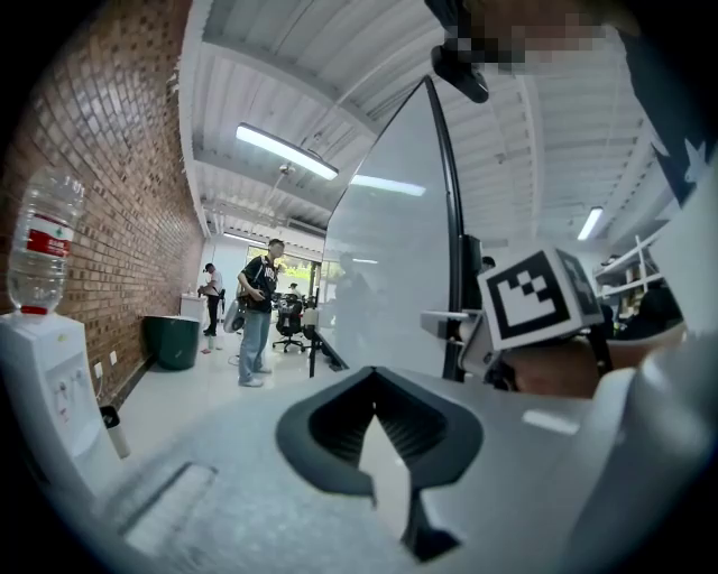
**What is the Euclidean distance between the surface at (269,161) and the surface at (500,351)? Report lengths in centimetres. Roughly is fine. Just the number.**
258

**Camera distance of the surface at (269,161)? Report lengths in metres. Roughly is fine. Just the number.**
1.68

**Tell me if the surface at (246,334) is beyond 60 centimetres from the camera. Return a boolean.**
True

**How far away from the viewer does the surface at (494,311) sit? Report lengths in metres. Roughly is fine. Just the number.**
0.11

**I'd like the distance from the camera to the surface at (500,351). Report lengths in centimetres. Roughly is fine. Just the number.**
10

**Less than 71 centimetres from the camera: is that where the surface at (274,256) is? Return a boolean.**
False

